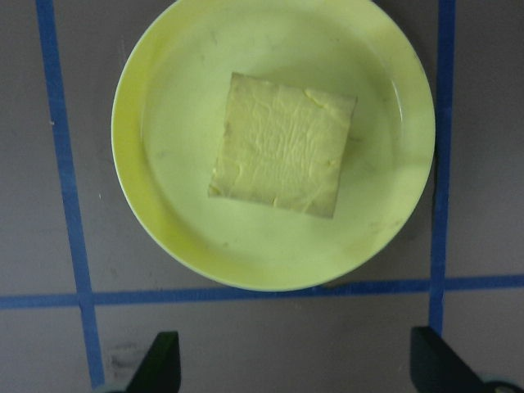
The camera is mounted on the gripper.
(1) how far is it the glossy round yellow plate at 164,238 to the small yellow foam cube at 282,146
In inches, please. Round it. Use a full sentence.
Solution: The direct distance between the glossy round yellow plate at 164,238 and the small yellow foam cube at 282,146 works out to 4 inches.
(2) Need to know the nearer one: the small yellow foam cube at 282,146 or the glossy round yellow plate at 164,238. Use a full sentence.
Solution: Out of the small yellow foam cube at 282,146 and the glossy round yellow plate at 164,238, closest to the camera is the small yellow foam cube.
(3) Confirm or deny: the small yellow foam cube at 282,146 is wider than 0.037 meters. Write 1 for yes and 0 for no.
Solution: 1
